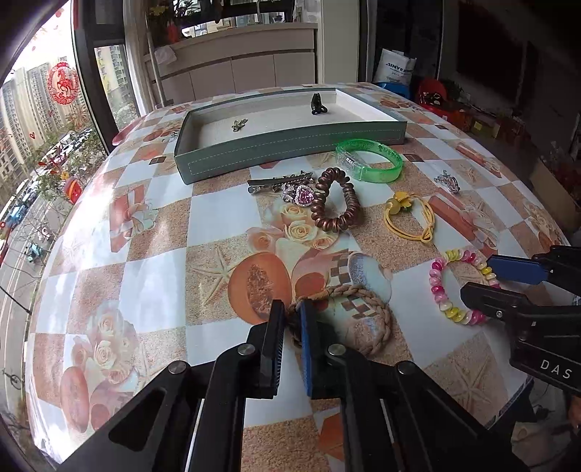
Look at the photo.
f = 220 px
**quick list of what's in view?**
A tray, several hair ties and bracelets, a few small hair clips or trinkets, and black gripper fingers, all at a patterned table by a window.

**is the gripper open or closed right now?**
Closed, or very nearly

**Which has more distance from the camera: the tabletop @ (225, 214) or the small metal clip @ (240, 124)?**
small metal clip

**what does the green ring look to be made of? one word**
Plastic

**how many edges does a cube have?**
12 edges

